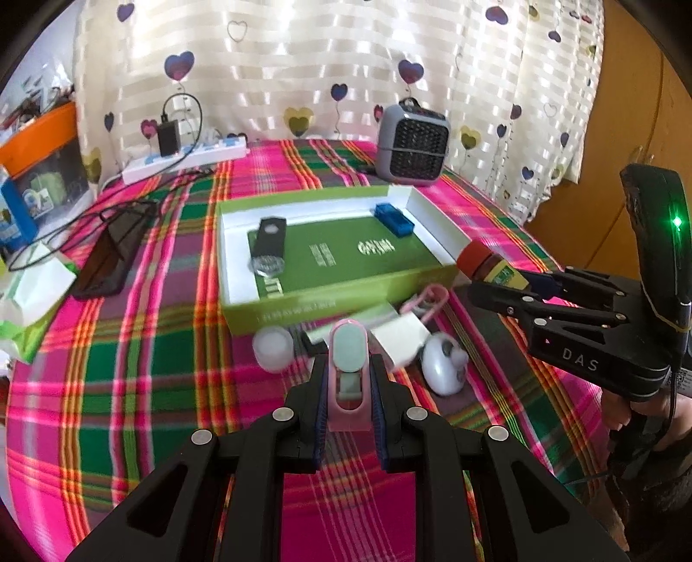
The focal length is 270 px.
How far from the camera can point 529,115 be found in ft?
1.870

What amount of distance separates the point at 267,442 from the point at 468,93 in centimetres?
80.1

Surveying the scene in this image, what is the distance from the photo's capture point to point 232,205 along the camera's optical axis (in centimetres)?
24.8

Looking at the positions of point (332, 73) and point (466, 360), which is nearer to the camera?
point (466, 360)

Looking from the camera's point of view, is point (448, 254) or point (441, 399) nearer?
point (441, 399)

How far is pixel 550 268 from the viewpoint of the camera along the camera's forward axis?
0.314 metres

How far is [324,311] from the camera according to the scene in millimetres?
198

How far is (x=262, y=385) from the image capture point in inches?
6.39

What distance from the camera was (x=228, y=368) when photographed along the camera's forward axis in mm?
166

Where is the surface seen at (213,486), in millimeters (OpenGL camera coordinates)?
(-35, -52, -51)

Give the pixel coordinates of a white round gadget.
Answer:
(443, 365)

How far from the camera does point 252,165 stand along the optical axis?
1.295 feet

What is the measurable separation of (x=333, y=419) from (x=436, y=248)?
0.241 meters

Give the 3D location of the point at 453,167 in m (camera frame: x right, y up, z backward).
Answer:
(0.328, 0.383, -0.700)

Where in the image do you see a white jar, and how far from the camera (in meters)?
[272, 348], 0.164 meters

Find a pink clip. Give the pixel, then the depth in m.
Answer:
(426, 300), 0.219 m

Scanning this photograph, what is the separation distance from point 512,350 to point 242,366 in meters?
0.227

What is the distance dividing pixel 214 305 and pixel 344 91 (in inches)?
20.90

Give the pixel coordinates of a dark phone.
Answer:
(115, 250)

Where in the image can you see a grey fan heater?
[412, 144]

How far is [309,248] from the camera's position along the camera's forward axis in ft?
0.843

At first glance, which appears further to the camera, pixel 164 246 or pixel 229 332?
pixel 164 246

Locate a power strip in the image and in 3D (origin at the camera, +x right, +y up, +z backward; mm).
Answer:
(186, 159), at (-285, 241, -373)
